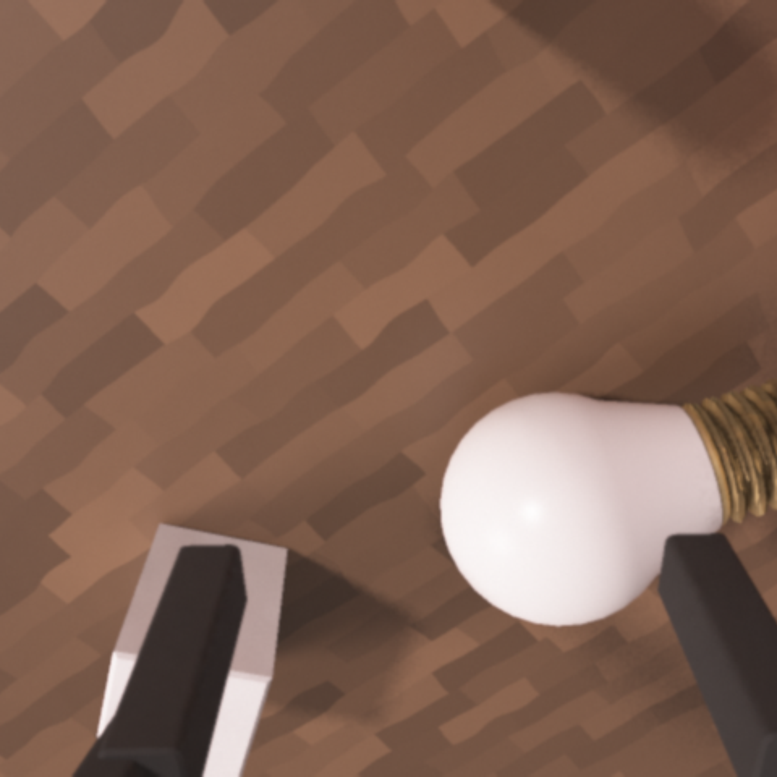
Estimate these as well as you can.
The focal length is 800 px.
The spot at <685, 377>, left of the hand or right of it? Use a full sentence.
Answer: To bring the tool in line with the spot at <685, 377>, nudge it right.
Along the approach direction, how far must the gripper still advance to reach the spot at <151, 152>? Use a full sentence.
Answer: The forward offset of the spot at <151, 152> from the gripper's fingertips along the gripper's pointing direction is 5.6 cm.
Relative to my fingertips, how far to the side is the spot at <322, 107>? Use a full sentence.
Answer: The side offset from the fingertips to the spot at <322, 107> works out to 2.2 cm to the left.
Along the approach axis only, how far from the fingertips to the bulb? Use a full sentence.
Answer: In the pointing direction, the distance still to close between the jaws and the bulb is 2.3 cm.
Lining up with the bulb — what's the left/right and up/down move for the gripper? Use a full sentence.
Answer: To center the bulb on the tool axis, the gripper moves 3.2 cm to the right and 0.1 cm up.
